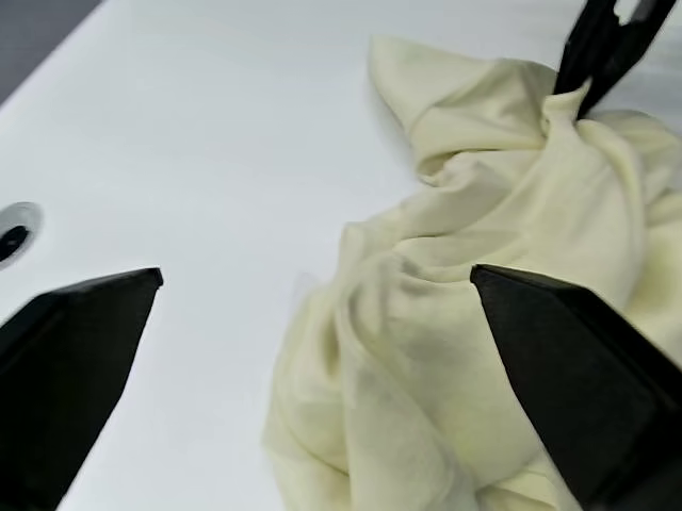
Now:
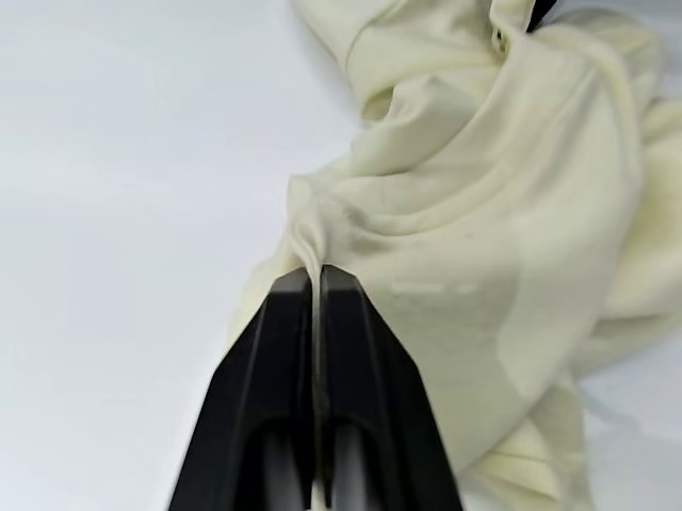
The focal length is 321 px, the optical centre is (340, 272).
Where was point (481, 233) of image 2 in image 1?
hidden
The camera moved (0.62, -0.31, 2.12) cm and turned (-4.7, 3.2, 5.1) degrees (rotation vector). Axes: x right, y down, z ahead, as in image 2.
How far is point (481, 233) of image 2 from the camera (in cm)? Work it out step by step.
Same point in image 1: hidden, so can't triangulate
Estimated depth ≈ 12.7 cm
